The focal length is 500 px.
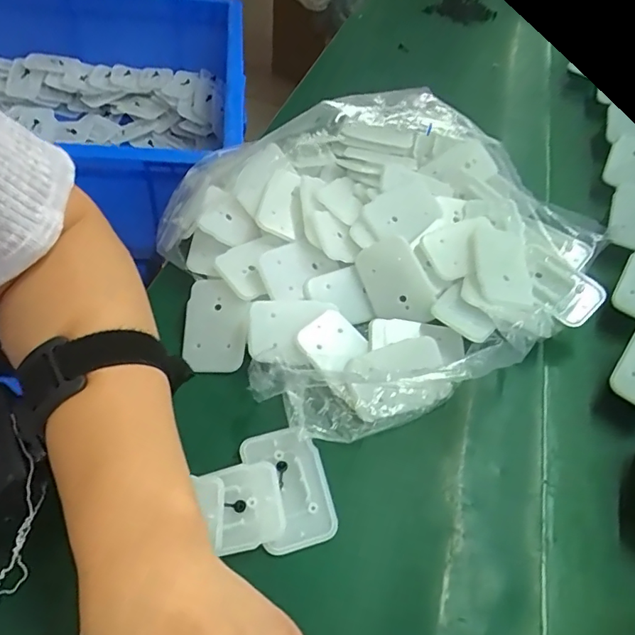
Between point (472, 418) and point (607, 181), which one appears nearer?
point (472, 418)

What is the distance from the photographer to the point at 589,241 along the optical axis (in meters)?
0.384

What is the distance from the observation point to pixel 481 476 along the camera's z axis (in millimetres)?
294

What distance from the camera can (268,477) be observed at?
0.282 metres

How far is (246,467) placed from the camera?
0.940 feet

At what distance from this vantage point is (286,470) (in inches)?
11.49

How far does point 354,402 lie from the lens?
31.3 cm

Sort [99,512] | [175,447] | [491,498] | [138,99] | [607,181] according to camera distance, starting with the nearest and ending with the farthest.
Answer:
[99,512] → [175,447] → [491,498] → [607,181] → [138,99]

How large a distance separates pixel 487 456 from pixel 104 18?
71.8 cm

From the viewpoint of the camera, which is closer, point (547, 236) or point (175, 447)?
point (175, 447)

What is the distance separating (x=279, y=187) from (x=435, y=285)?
14.2 centimetres

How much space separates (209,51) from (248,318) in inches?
19.11

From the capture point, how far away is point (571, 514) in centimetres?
29.5

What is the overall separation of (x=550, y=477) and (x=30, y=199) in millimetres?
330

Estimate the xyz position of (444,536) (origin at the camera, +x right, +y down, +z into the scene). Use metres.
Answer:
(0.069, 0.119, 0.272)

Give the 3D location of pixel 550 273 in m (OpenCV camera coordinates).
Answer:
(0.172, -0.032, 0.368)

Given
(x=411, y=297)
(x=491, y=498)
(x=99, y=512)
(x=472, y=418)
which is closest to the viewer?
(x=99, y=512)

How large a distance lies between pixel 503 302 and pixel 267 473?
0.635ft

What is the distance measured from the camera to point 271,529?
267 millimetres

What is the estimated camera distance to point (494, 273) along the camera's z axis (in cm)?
35.9

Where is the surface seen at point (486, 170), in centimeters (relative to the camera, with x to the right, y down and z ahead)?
(14.2, -12.4, 41.9)

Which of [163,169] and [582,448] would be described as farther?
[163,169]

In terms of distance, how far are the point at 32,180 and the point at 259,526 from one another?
20.9 centimetres
